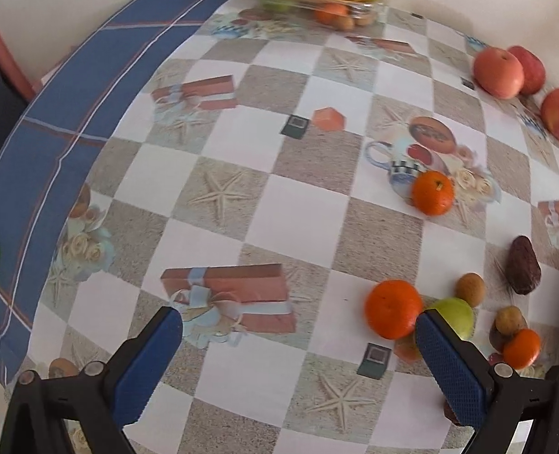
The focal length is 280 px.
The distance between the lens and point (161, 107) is 25 cm.
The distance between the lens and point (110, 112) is 26 cm.
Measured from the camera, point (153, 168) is 23 cm away.
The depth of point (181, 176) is 23 cm.
